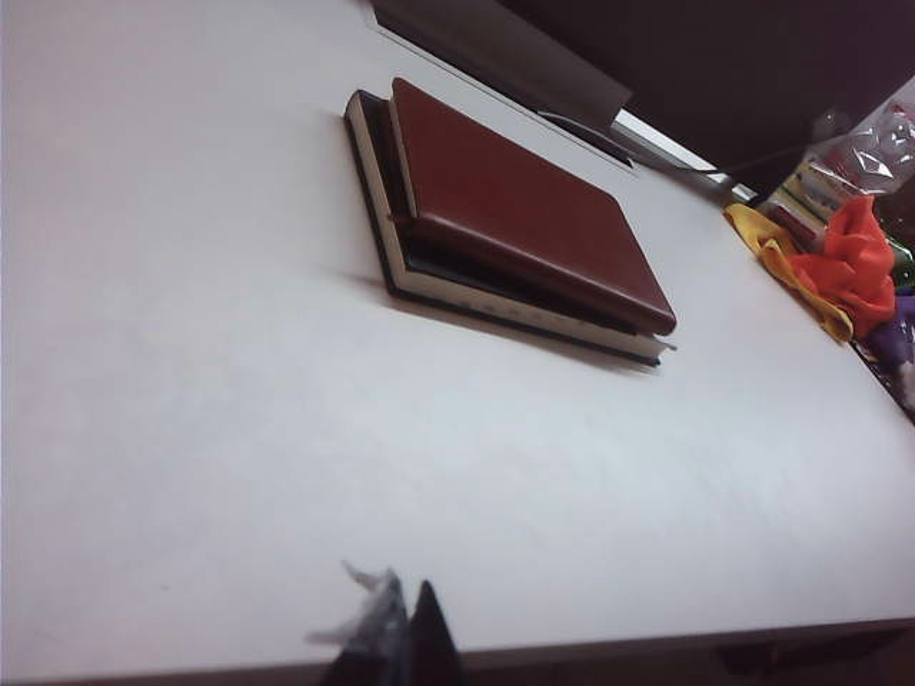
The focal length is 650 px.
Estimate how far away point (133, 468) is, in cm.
21.8
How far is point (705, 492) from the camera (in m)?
0.42
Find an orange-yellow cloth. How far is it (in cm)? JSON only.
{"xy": [764, 236], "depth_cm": 92.5}
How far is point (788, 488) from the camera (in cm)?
50.1
